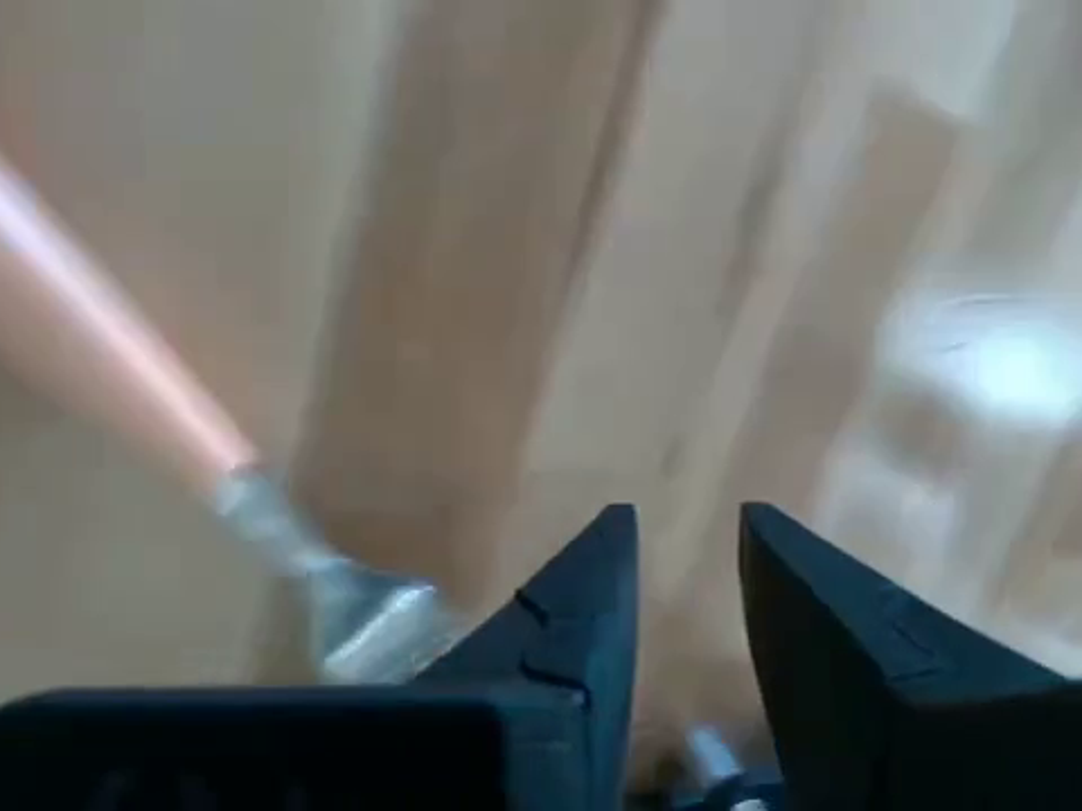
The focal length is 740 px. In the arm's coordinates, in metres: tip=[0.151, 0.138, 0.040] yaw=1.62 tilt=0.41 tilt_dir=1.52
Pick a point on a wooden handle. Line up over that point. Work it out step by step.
Wooden handle: at (5, 269)
Going straight down, the gripper lands at: (571, 401)
Error right in the image ≈ -0.088 m
Error up in the image ≈ 0.037 m
Image right, in the arm's axes = (cos(yaw), sin(yaw)) = (cos(1.62), sin(1.62)) = (-0.049, 0.999)
Image up, in the arm's axes = (-sin(yaw), cos(yaw)) = (-0.999, -0.049)
Move = error right × image right + error up × image up = -0.088 × (-0.049, 0.999) + 0.037 × (-0.999, -0.049) = (-0.033, -0.090) m
Goal = tip + move = (0.151, 0.138) + (-0.033, -0.090) = (0.118, 0.048) m
Distance to move = √((-0.033)² + (-0.090)²) = 0.096 m
Lined up before the move (within 0.02 m)? 0.096 ≥ 0.02, so no
